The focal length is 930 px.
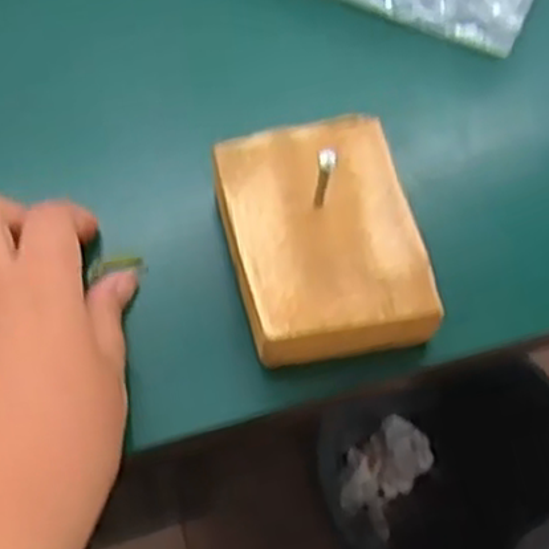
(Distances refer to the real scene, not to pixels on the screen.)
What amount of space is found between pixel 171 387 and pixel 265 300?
0.201 ft

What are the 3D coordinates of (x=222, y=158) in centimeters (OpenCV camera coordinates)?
(-2.1, -4.5, 36.0)

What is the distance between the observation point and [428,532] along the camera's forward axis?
1001 millimetres

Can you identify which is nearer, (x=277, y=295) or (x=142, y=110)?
(x=277, y=295)

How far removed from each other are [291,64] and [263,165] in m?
0.110

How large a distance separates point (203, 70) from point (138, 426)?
18.2 centimetres

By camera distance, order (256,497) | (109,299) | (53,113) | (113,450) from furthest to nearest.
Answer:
(256,497), (53,113), (109,299), (113,450)

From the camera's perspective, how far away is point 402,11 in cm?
41.7

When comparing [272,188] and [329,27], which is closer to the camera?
[272,188]

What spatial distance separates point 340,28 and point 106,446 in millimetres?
244

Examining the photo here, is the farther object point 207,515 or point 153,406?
point 207,515

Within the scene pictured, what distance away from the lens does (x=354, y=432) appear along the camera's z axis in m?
0.998

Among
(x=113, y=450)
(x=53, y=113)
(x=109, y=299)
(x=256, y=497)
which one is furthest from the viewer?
(x=256, y=497)

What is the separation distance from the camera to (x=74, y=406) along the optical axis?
0.986 feet

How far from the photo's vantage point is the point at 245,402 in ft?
1.207

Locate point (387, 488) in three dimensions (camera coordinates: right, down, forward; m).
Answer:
(0.120, 0.228, 1.007)

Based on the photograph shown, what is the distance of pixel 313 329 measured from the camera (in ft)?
1.104

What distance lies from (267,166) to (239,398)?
0.302 ft

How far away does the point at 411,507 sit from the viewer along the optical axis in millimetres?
1010

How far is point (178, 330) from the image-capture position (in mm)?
380

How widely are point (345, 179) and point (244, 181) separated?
0.039 meters

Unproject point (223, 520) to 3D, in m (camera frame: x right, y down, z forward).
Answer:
(-0.055, 0.261, 0.993)

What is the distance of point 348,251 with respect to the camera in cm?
34.7
